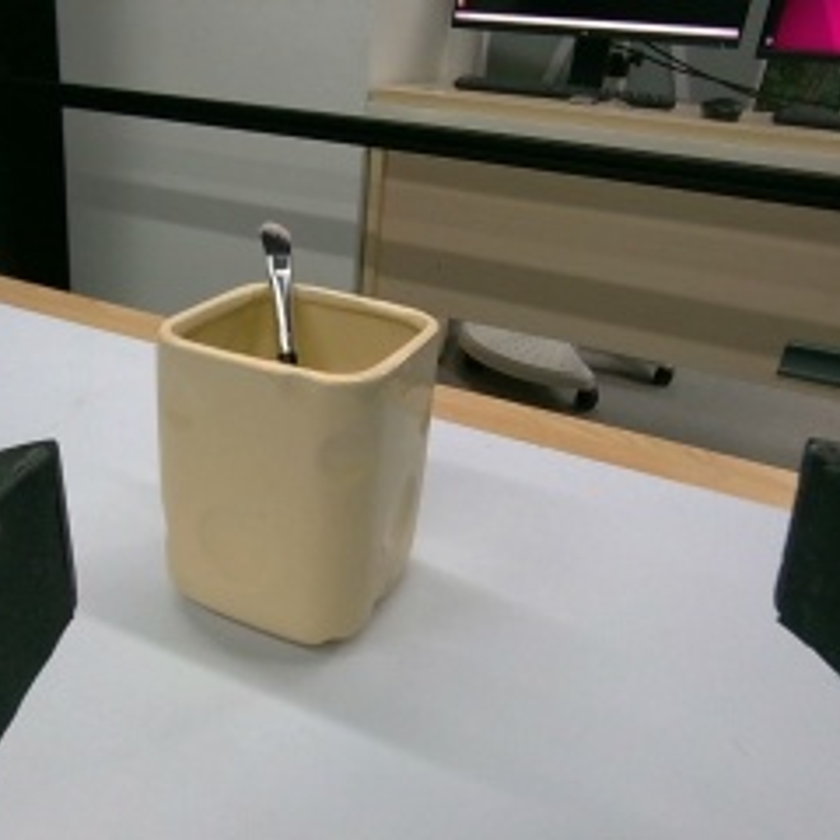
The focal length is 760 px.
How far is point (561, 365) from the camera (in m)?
1.886
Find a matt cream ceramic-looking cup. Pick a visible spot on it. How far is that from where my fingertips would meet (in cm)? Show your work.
Where the fingertips would meet: pixel (419, 464), depth: about 11.2 cm
Matt cream ceramic-looking cup: pixel (299, 463), depth: about 23.2 cm
Forward = object depth - fingertip depth = 23.2 - 11.2 = 12.0 cm
Right of the fingertips: about -2.7 cm
Down from the fingertips: about 0.7 cm
Distance = sqrt(forward^2 + right^2 + down^2) = sqrt(12.0^2 + (-2.7)^2 + 0.7^2) = 12.3 cm
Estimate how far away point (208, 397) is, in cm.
23.7
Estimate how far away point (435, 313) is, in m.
1.551
